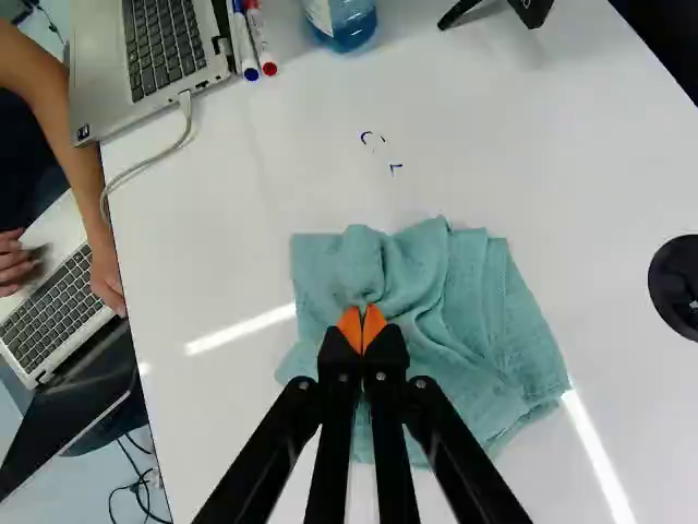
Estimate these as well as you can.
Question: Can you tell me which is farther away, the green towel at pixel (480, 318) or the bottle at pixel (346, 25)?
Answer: the bottle

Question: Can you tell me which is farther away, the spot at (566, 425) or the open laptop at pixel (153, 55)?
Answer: the open laptop at pixel (153, 55)

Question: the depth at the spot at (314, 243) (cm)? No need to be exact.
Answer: 23 cm

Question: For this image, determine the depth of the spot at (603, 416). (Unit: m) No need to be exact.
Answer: 0.19 m

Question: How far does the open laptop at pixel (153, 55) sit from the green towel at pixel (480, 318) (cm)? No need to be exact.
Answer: 47 cm

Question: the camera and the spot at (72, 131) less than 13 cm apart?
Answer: no

